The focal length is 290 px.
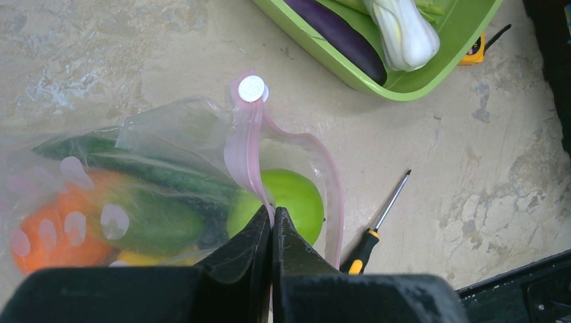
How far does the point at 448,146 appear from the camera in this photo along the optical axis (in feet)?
1.351

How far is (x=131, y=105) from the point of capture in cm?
31.5

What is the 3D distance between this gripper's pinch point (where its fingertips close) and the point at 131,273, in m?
0.117

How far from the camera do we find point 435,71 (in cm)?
32.0

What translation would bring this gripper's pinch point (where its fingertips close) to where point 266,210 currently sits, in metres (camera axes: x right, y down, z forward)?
(-0.003, -0.003, -0.017)

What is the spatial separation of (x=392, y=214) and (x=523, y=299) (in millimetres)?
270

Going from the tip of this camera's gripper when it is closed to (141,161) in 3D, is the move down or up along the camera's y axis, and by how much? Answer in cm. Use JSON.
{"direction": "up", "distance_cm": 2.5}

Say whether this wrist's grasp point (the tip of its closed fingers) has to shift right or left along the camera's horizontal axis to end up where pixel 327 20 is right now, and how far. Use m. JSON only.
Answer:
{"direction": "right", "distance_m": 0.049}

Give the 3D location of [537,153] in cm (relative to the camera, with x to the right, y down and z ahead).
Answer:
(39.0, -1.5, 45.1)

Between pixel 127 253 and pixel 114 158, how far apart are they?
94 millimetres

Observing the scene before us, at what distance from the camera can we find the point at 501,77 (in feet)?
1.411

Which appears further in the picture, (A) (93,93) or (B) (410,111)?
(B) (410,111)

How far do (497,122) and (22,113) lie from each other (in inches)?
23.62

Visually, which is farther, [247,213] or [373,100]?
[373,100]

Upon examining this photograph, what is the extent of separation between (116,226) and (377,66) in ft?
1.024

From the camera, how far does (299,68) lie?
35.8cm

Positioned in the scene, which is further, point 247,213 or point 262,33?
point 262,33

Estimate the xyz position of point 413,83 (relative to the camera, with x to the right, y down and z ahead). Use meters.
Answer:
(0.144, -0.092, 0.335)

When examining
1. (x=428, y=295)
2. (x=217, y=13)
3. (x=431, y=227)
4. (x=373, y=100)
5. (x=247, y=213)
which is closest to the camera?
(x=428, y=295)

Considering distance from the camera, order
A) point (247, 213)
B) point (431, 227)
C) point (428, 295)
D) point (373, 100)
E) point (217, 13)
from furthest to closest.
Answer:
point (431, 227) → point (373, 100) → point (217, 13) → point (247, 213) → point (428, 295)

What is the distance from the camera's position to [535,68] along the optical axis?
0.444 meters

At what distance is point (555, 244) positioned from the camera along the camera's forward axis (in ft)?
1.529

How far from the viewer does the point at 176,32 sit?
1.060 feet

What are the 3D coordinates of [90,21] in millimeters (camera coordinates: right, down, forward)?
(-209, -149, 303)

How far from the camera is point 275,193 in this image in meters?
0.217

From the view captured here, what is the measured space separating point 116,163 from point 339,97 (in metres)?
0.262

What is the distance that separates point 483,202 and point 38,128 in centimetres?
57.1
